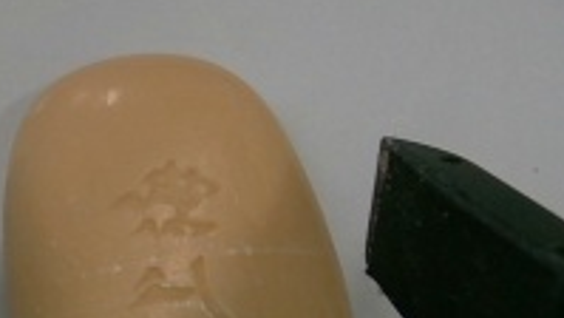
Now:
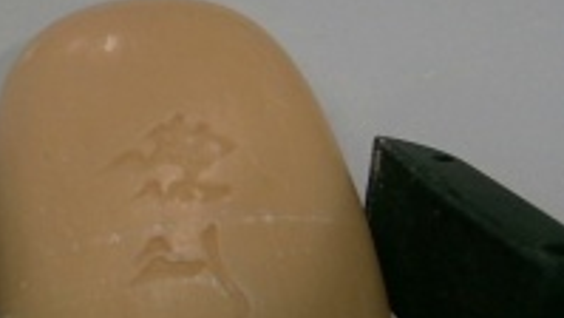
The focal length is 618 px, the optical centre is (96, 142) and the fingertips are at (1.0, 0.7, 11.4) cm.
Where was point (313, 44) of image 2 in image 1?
[291, 93]
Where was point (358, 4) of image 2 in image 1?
[333, 57]
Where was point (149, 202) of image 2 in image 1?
[146, 236]
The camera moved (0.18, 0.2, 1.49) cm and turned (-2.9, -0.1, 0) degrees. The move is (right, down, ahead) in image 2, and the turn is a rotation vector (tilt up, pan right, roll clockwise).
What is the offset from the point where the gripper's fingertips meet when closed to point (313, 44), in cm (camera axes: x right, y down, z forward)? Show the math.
Same point in image 1: (291, 93)
Lens distortion: small, but the point shifts too little to triangulate reliably
Depth: about 13.0 cm
Right of the camera = (x - centre x) * depth / focal length = (313 - 96) * 13.0 / 618 = 4.6 cm
Down from the camera = (y - centre y) * depth / focal length = (44 - 142) * 13.0 / 618 = -2.1 cm
Offset = (right, down, depth) - fingertips = (4.6, -2.1, 13.0) - (1.0, 0.7, 11.4) = (3.6, -2.8, 1.6) cm
Between the fingers? no
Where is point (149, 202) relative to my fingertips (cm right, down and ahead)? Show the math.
Same point in image 1: (146, 236)
Lens distortion: small
With the camera's turn undone = (146, 236) rotated by (2.9, 0.1, 0) degrees = (147, 204)
Disparity in x = 147 - 149 = -2 px, too small to triangulate
Depth: about 8.9 cm
Right of the camera = (x - centre x) * depth / focal length = (149 - 96) * 8.9 / 618 = 0.8 cm
Down from the camera = (y - centre y) * depth / focal length = (202 - 142) * 8.9 / 618 = 0.9 cm
Offset = (right, down, depth) - fingertips = (0.8, 0.9, 8.9) - (1.0, 0.7, 11.4) = (-0.2, 0.2, -2.5) cm
Between the fingers? yes
